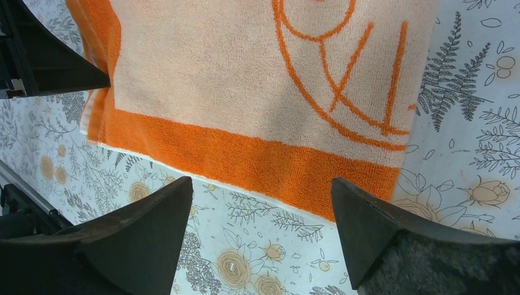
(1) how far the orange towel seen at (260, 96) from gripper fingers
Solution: Around 3.7 in to the orange towel seen at (260, 96).
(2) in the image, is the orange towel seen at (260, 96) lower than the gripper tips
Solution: No.
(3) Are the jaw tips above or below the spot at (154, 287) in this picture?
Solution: The jaw tips appear above the spot at (154, 287) in the picture.
